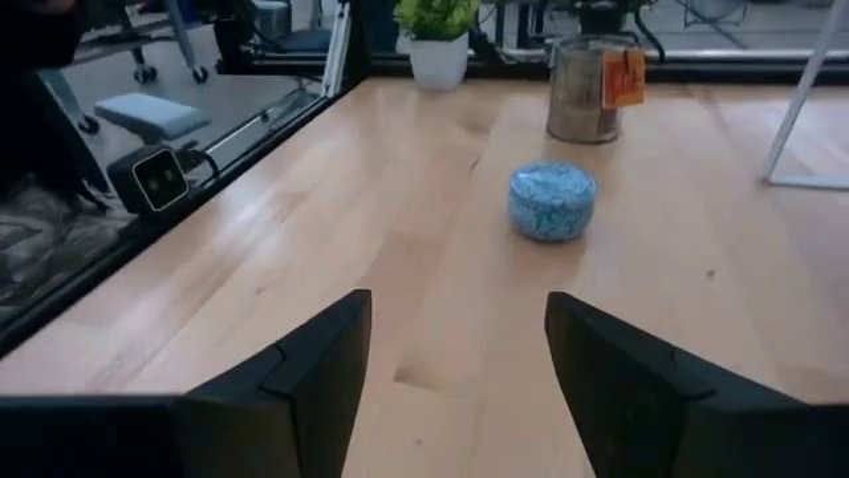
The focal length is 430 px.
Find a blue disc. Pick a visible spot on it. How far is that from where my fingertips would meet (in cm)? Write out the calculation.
Where the fingertips would meet: at (465, 311), depth ≈ 10.9 cm
Blue disc: at (553, 203), depth ≈ 28.7 cm
Forward = object depth - fingertip depth = 28.7 - 10.9 = 17.8 cm
Right of the fingertips ≈ 7.6 cm
Down from the fingertips ≈ -4.1 cm
Straight-line distance = √(forward² + right² + down²) = √(17.8² + 7.6² + (-4.1)²) = 19.8 cm
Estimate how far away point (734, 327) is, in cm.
23.7
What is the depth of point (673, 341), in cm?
23.1
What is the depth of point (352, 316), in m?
0.087
